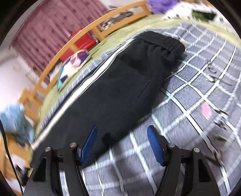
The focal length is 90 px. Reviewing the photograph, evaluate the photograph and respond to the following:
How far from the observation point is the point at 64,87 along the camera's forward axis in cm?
57.4

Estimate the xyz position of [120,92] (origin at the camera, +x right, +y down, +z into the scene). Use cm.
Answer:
(-0.3, -1.6, 15.2)

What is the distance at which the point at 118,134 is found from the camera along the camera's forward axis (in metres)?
0.14

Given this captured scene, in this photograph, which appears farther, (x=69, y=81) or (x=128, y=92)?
(x=69, y=81)

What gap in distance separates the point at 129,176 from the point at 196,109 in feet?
0.42

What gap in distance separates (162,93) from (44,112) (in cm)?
97.6

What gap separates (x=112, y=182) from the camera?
0.10 metres

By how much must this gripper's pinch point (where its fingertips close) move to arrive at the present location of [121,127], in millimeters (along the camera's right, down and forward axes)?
(-3, 0, 5)

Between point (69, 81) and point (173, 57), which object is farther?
point (69, 81)

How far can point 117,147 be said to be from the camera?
131 mm

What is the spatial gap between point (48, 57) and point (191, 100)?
101.36 inches

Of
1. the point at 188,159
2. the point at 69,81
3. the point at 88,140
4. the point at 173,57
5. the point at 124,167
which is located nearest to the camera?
the point at 188,159

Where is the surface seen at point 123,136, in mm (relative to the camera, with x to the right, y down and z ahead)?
(2, 51, 135)

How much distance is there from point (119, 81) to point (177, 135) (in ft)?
0.41

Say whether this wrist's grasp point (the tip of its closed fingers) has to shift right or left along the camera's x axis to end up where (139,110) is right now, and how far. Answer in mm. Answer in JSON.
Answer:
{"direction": "right", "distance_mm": 23}

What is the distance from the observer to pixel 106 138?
0.461 feet

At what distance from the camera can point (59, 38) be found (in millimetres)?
1365

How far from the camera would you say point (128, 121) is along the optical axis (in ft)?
0.43

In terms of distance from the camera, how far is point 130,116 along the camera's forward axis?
13.1cm

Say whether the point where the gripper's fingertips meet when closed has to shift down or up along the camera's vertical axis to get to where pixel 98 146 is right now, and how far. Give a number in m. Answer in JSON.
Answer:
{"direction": "down", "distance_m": 0.037}

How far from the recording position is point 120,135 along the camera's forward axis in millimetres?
135

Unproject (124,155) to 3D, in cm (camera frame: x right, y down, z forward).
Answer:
(0.3, 7.4, 11.7)

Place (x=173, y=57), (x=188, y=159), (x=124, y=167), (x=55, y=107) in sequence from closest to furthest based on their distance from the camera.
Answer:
1. (x=188, y=159)
2. (x=124, y=167)
3. (x=173, y=57)
4. (x=55, y=107)

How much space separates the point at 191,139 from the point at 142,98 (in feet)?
0.29

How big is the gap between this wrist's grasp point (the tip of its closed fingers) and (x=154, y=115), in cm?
5.0

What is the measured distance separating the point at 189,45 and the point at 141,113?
8.56 inches

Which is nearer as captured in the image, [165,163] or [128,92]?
[165,163]
